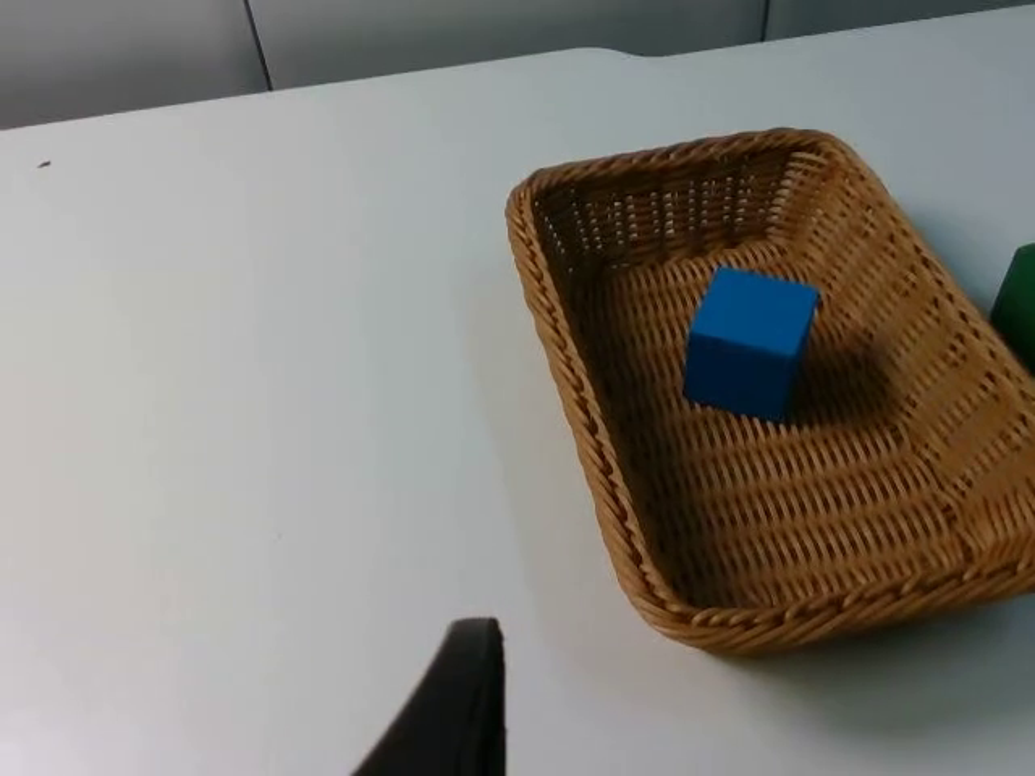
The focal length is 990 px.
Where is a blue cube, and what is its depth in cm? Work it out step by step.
Location: (747, 340)
Edge pixels: (727, 410), (765, 274)
Apparent size = √((765 − 727)² + (410 − 274)²) = 141 px
Real size ≈ 7.0 cm
Depth = focal length × real size / apparent size = 990 × 7.0 / 141 = 49.1 cm
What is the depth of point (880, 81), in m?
0.72
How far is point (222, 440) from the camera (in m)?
0.54
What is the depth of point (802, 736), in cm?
40.8
